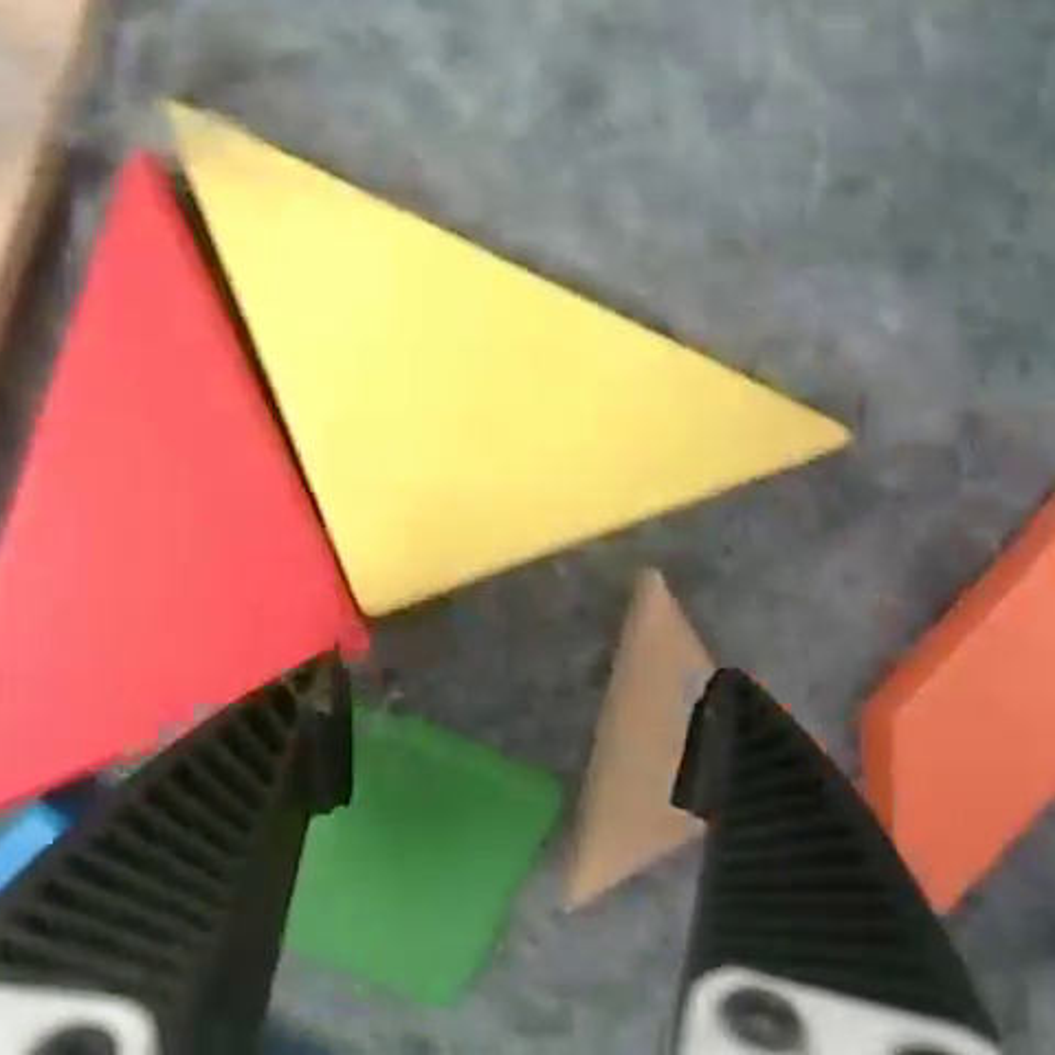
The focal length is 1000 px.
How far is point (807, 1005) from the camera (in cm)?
7.0
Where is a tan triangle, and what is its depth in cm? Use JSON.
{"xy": [636, 737], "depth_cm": 13.4}
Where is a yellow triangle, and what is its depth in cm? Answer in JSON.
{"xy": [451, 396], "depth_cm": 12.9}
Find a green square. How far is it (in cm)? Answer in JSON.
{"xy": [416, 849], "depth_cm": 13.3}
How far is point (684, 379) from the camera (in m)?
0.128
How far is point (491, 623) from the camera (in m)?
0.142
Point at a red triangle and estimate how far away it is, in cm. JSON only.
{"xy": [132, 552], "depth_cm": 12.8}
